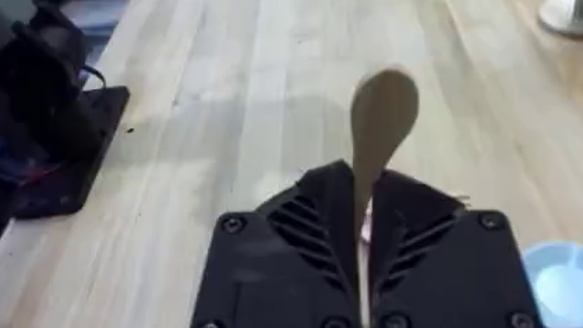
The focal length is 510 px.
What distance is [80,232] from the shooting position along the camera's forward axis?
0.512 meters

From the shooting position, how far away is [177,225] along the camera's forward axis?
49.3 centimetres

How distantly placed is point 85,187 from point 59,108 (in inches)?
3.25

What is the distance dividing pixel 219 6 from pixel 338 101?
336mm

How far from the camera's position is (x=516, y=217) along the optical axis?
1.368 feet

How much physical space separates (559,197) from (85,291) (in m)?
0.413

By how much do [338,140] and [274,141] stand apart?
7.0 cm

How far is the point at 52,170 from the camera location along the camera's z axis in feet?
1.863

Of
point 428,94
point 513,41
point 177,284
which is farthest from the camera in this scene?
point 513,41

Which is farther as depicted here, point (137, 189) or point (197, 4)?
point (197, 4)

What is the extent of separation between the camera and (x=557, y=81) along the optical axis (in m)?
0.534

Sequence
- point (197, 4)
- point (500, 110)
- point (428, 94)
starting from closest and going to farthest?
1. point (500, 110)
2. point (428, 94)
3. point (197, 4)

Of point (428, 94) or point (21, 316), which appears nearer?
point (21, 316)

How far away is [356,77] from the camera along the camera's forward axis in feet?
2.000

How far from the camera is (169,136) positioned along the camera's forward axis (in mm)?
595

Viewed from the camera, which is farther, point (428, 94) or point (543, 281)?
point (428, 94)

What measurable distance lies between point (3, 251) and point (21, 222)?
0.035 metres

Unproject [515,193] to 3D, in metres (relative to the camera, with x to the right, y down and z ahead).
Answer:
(0.199, 0.027, 0.435)

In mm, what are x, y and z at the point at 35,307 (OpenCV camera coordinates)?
(-209, 118, 458)

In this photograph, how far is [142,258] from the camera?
0.472 metres

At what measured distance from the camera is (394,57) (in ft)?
2.053

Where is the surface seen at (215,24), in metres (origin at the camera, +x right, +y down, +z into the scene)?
(-0.112, -0.209, 0.774)

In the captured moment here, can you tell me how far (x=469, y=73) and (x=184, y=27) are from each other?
0.432 m
